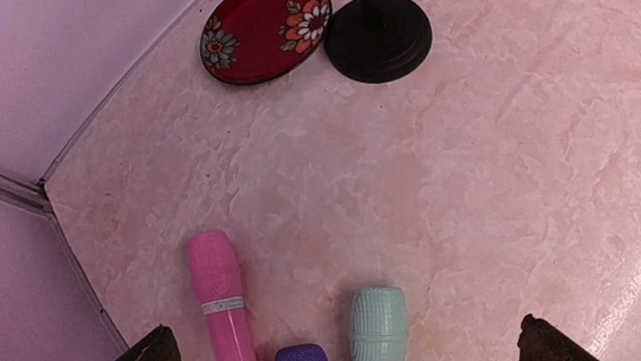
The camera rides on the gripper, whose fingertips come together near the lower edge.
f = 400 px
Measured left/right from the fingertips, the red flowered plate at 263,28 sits 9.2 cm to the left.
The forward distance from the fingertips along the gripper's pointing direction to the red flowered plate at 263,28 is 39.2 cm.
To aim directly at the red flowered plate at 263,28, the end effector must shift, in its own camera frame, up.
